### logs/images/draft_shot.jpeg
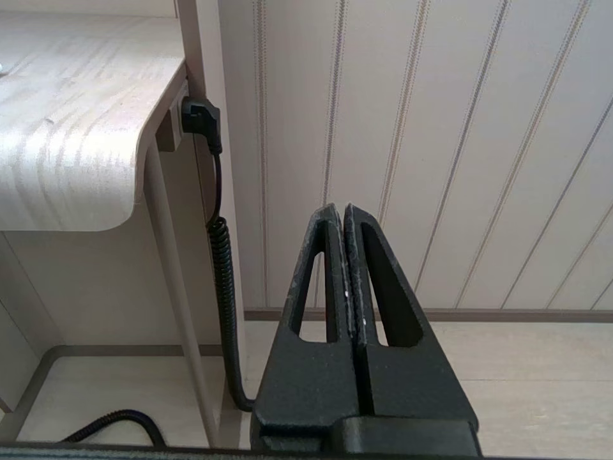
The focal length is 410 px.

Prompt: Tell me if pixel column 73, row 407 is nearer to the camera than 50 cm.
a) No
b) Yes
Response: a)

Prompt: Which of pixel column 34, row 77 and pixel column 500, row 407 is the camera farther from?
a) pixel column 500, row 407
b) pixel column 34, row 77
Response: a)

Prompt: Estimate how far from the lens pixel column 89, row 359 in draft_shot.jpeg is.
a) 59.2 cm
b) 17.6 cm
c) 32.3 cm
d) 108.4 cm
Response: d)

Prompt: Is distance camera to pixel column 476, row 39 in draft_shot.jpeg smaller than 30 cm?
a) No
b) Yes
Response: a)

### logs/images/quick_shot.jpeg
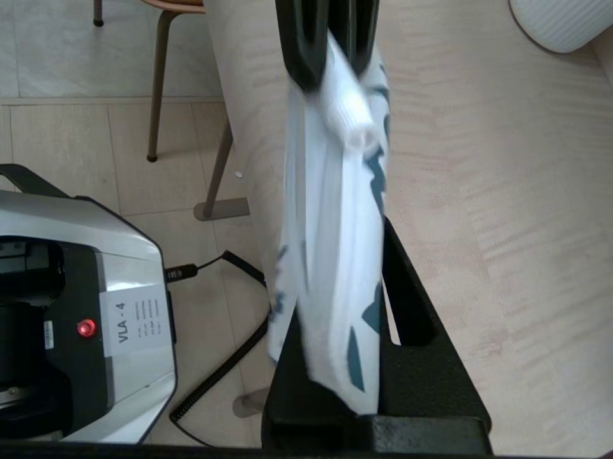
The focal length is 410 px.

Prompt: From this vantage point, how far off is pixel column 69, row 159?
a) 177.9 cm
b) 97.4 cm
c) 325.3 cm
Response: b)

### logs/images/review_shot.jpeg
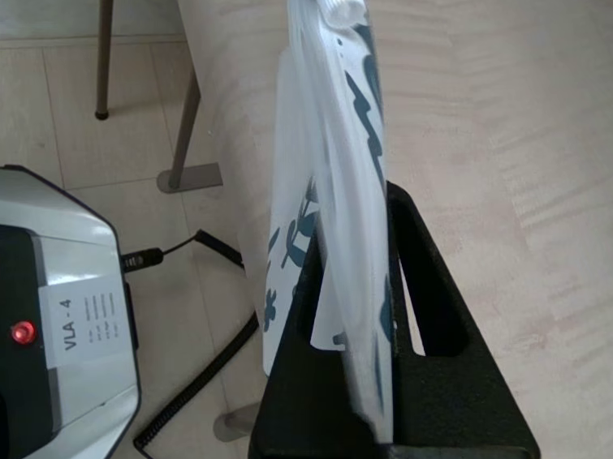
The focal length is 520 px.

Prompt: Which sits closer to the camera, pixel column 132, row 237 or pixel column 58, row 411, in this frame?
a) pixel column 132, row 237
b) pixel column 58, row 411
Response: b)

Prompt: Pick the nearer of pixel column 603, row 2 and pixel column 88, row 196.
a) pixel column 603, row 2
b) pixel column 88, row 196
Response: a)

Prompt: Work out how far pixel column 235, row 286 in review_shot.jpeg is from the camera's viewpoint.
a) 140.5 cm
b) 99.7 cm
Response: b)

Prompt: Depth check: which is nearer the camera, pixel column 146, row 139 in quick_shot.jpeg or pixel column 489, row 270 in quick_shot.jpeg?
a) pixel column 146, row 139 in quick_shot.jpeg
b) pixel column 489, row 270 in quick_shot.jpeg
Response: b)

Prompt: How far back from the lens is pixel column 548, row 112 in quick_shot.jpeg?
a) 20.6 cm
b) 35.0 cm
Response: b)

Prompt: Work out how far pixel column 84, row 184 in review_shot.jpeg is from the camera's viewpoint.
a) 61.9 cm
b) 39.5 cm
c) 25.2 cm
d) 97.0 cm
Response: d)

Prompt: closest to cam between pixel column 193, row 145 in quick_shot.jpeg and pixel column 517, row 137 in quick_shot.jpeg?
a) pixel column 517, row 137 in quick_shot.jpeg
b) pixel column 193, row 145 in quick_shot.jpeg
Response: a)

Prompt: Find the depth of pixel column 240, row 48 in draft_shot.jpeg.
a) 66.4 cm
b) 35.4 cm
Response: a)

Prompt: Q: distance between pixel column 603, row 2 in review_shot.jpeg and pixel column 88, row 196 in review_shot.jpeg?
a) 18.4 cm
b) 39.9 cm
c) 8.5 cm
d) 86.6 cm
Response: d)

